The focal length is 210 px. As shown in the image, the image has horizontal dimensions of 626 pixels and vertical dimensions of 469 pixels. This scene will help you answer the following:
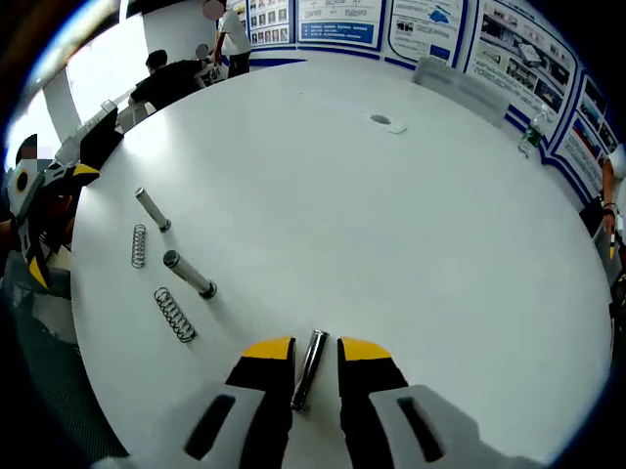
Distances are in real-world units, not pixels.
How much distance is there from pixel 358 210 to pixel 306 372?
0.150 metres

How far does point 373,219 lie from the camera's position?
192mm

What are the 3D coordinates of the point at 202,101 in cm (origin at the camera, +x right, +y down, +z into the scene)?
(-32.6, -40.3, 42.3)

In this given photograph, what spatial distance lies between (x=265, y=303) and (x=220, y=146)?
25.0 cm

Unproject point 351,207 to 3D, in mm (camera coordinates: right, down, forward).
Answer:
(34, -33, 200)

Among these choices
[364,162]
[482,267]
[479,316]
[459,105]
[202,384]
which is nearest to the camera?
[202,384]

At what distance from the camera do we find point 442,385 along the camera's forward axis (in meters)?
0.109

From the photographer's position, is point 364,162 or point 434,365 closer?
point 434,365

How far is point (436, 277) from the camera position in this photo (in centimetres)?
16.0

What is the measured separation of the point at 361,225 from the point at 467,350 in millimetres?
153

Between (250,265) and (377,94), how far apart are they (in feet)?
1.723

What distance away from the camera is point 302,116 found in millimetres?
315

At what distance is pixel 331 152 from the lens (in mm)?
250

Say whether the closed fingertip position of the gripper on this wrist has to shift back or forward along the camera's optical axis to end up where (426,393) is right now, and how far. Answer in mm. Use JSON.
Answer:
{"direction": "back", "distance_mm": 78}

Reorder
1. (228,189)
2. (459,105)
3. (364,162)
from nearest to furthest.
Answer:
(228,189) → (364,162) → (459,105)

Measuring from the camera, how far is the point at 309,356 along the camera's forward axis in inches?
4.82

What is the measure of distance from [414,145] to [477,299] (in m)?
0.247

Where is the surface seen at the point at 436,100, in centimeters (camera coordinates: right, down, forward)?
(40.2, -47.5, 48.3)

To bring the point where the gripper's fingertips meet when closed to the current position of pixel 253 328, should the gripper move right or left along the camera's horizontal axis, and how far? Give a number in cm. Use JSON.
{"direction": "left", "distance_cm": 5.0}

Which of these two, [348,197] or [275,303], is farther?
[348,197]

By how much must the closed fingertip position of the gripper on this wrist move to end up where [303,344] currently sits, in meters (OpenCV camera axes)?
(-0.013, 0.010, 0.007)

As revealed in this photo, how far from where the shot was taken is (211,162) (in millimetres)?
243

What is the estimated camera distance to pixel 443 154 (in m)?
0.272

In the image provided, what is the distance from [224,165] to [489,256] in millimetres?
341

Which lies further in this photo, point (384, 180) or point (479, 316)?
point (384, 180)

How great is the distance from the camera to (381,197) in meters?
0.208

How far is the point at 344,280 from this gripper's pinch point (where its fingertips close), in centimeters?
4.9
